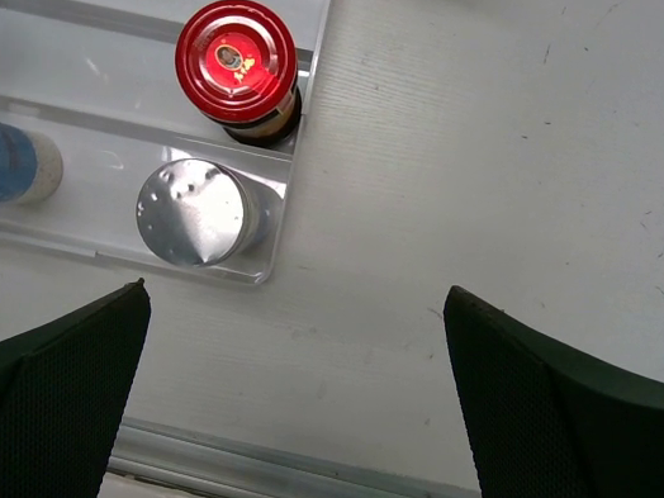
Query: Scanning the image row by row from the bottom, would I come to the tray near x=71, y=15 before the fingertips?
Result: No.
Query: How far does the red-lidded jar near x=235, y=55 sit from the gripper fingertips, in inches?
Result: 6.6 in away.
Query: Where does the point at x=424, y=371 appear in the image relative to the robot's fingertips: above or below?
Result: In the image, the point at x=424, y=371 is below the robot's fingertips.
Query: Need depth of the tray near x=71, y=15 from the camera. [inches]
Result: About 15.7 in.
